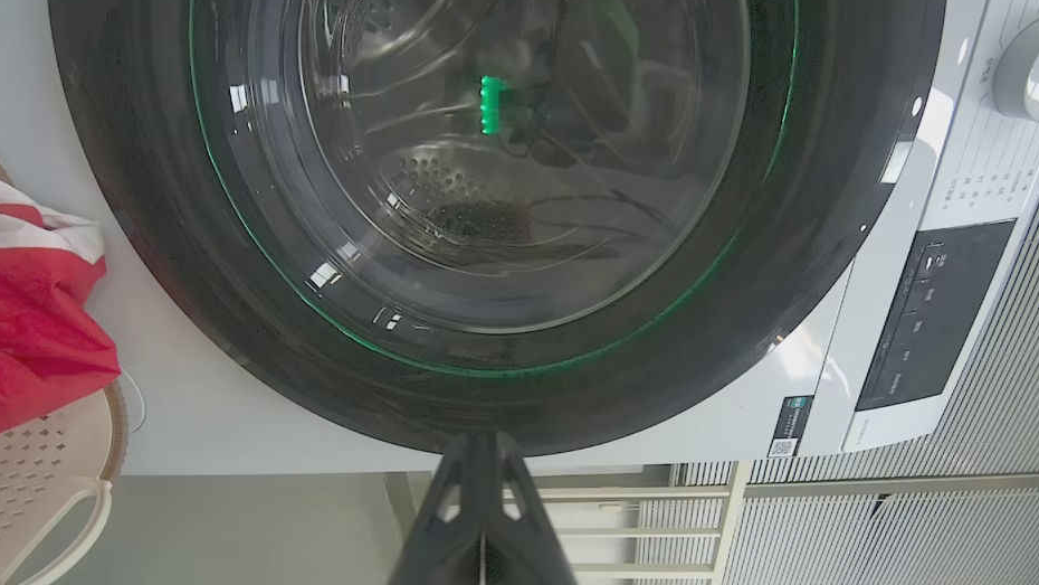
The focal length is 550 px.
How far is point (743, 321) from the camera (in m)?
0.362
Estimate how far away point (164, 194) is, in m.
0.344
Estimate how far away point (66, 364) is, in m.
0.339
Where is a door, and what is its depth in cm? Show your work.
Position in the image: (213, 304)
Edges: (112, 211), (878, 211)
Span in the image = 878 − 112 = 766 px
Real span ≈ 48.5 cm
Depth = focal length × real span ÷ span in the image = 550 × 48.5 ÷ 766 = 34.8 cm
